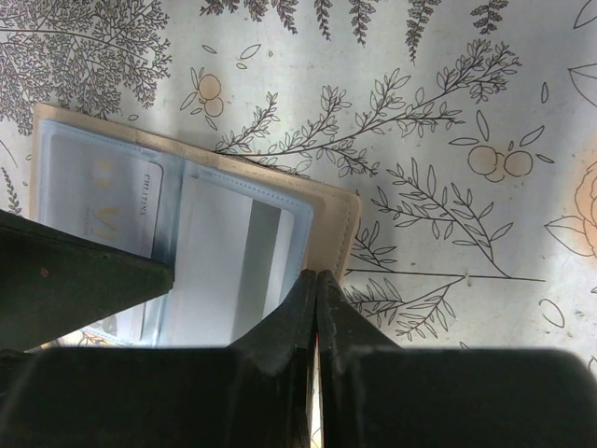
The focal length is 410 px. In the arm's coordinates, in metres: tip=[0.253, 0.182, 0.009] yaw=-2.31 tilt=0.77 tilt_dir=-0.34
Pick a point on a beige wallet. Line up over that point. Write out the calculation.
Beige wallet: pixel (69, 131)
Spot straight below the gripper: (323, 273)
Gap right in the picture: about -0.119 m
Gap up in the picture: about 0.056 m
Picture right, in the arm's axes = (cos(yaw), sin(yaw)) = (cos(-2.31), sin(-2.31)) = (-0.674, -0.739)
Picture up, in the arm's axes = (-sin(yaw), cos(yaw)) = (0.739, -0.674)
Move = gap right * picture right + gap up * picture up = -0.119 * (-0.674, -0.739) + 0.056 * (0.739, -0.674) = (0.122, 0.050) m
New position = tip + move = (0.253, 0.182) + (0.122, 0.050) = (0.375, 0.232) m
Length of the move = sqrt(0.122^2 + 0.050^2) = 0.132 m
Lined up to begin with (within 0.02 m)? 0.132 >= 0.02, so no
